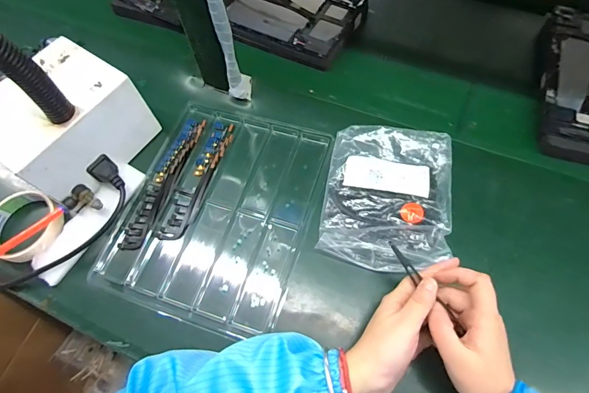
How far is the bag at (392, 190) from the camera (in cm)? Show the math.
Endpoints: (383, 126), (383, 272)
Real size ~ 17.0 cm
Size in pixels = 272 - 126 = 146 px
Focal length ~ 350 px
Depth = focal length * real size / size in pixels = 350 * 17.0 / 146 = 40.8 cm
